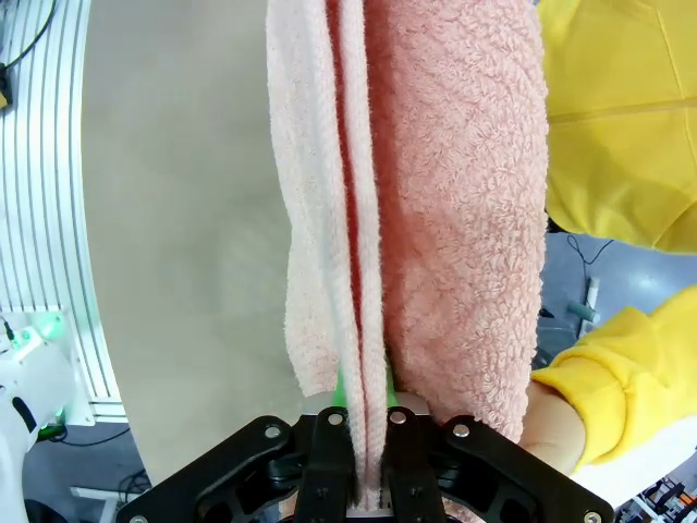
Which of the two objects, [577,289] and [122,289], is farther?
[577,289]

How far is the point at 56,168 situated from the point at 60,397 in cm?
39.6

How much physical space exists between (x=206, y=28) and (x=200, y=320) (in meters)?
0.367

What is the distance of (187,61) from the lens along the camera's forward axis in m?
0.397

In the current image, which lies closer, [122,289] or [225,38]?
[225,38]

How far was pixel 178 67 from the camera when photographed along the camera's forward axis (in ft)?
1.301

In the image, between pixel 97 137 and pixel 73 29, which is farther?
pixel 73 29

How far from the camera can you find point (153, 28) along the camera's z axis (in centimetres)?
37.4

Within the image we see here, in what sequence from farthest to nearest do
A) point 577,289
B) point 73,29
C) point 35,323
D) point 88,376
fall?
point 577,289, point 88,376, point 35,323, point 73,29

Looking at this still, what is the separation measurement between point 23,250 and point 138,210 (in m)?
0.331

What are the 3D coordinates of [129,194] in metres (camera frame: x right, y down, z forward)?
(-0.268, -0.089, 0.423)

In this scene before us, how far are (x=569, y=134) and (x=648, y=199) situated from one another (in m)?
0.139

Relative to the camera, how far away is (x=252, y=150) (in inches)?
17.48

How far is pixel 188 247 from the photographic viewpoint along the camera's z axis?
45.7 cm

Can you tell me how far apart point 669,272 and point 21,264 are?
2.957 m

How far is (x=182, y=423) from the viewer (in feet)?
1.690

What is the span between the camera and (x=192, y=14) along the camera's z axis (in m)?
0.381

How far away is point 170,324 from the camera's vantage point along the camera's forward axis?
1.559ft

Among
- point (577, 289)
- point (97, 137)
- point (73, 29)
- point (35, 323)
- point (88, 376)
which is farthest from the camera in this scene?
point (577, 289)

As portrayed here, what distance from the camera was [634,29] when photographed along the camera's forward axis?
0.302 m

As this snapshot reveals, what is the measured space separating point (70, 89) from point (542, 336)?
1.431 meters

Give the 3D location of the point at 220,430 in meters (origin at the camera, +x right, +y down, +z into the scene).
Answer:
(-0.192, 0.241, 0.531)

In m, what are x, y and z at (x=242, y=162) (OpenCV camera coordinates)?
(-0.127, -0.125, 0.445)
